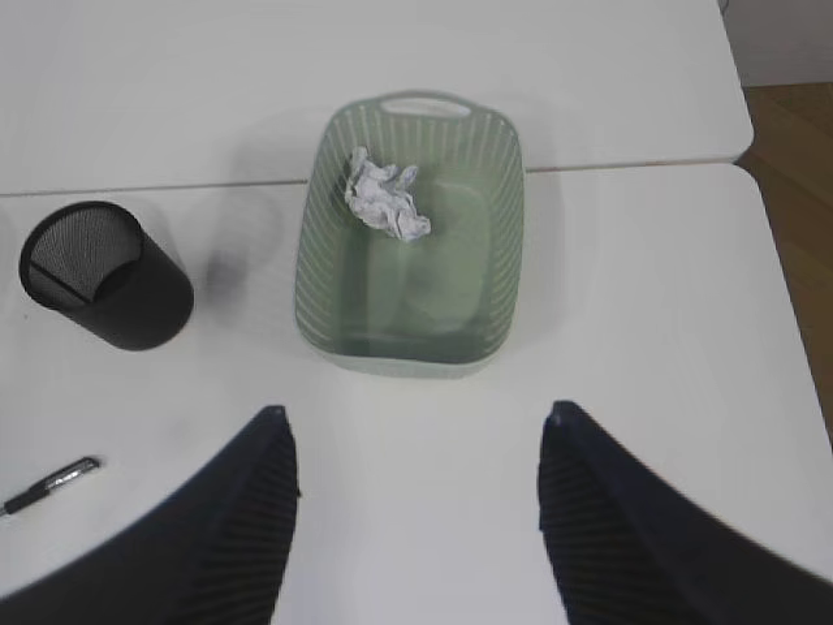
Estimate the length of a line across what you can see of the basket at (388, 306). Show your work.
Physical size ≈ 15.9 cm
Edge pixels: (304, 222), (521, 246)
Apparent size = √((521 − 304)² + (246 − 222)²) = 218 px
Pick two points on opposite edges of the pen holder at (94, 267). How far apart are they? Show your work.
Physical size ≈ 7.8 cm
Edge pixels: (82, 324), (138, 223)
Apparent size = √((138 − 82)² + (324 − 223)²) = 115 px
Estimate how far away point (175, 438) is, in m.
0.487
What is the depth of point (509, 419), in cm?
48.7
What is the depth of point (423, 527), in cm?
46.1
